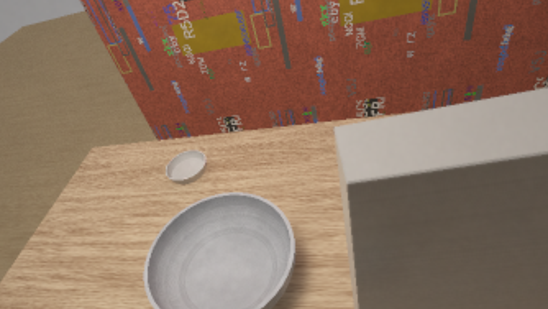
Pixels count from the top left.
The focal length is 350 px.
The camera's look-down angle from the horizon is 40°.
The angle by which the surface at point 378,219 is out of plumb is 0°.
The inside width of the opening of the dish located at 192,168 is 3 inches.
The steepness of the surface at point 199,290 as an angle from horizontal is 0°.
